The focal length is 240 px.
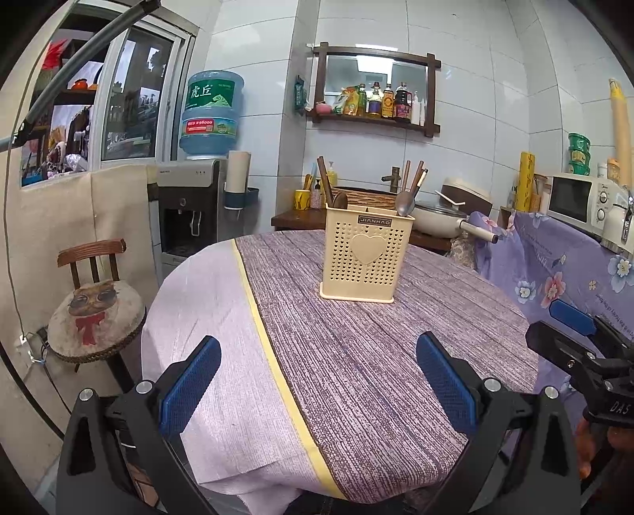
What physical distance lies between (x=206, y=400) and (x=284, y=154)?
1.09 meters

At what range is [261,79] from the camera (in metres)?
0.86

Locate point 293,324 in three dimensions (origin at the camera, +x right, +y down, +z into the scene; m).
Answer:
(-0.034, 0.081, 0.333)

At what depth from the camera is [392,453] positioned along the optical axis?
0.16 m

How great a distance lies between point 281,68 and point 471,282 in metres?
1.14

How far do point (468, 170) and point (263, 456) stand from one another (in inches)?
61.65

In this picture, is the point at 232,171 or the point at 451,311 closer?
the point at 451,311

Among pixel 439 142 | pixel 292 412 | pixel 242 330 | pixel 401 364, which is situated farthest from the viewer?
pixel 439 142

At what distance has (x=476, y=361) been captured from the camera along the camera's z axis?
26.7 cm

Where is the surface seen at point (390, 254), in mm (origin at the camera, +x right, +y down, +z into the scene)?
(117, -18, 378)

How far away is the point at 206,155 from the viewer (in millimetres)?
858

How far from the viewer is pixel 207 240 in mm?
905

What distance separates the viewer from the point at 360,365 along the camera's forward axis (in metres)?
0.27

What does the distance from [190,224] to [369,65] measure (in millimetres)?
1333

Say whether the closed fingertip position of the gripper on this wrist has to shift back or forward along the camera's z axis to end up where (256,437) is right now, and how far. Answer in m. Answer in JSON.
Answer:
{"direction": "forward", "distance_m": 0.035}

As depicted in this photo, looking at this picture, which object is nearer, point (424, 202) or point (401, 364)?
point (401, 364)

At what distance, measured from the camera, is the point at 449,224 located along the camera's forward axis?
0.88 metres

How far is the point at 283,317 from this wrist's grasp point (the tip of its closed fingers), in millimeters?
226

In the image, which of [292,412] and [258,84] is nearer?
[292,412]

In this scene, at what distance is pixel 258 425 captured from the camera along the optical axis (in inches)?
6.99

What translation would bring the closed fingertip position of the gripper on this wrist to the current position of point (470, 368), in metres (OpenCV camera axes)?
(0.058, 0.004, -0.057)

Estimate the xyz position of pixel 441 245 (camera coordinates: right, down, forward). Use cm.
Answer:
(51.6, -8.5, 92.3)

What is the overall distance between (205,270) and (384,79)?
1411 mm

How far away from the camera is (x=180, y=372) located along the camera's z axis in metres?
0.07

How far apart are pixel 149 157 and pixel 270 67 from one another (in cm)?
68.7

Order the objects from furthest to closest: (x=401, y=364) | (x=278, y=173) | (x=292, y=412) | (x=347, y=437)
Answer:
(x=278, y=173), (x=401, y=364), (x=292, y=412), (x=347, y=437)

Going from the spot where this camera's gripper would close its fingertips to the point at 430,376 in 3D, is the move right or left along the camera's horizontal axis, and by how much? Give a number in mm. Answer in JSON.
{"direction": "right", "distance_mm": 49}
